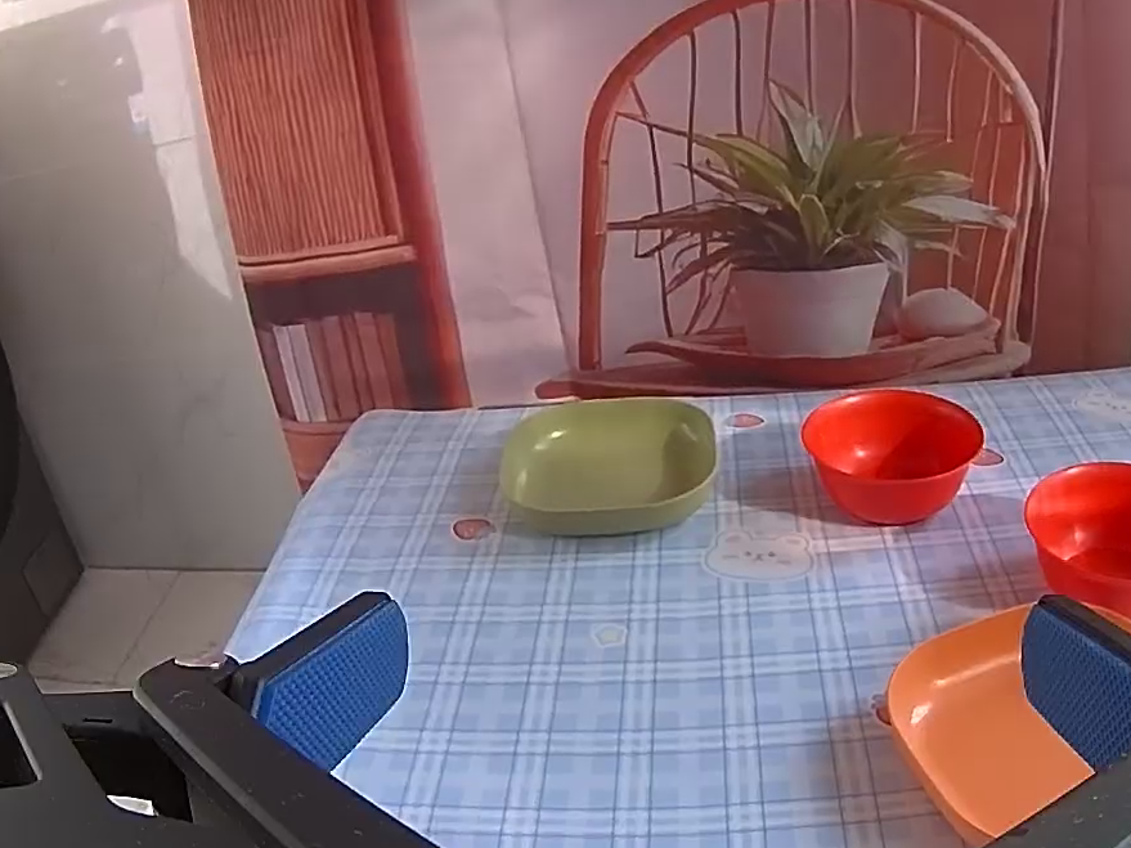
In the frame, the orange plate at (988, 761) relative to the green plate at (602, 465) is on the right.
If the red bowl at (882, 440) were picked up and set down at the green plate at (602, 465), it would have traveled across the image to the left.
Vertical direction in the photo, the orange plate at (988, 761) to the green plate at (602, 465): up.
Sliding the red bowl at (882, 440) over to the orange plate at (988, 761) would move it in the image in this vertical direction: down.
